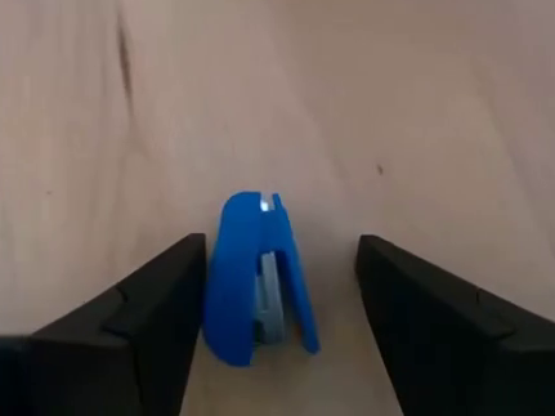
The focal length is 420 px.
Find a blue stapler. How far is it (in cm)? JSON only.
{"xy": [256, 286], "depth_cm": 10.1}
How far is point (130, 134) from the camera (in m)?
0.121
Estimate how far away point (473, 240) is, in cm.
11.3
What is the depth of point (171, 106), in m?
0.123
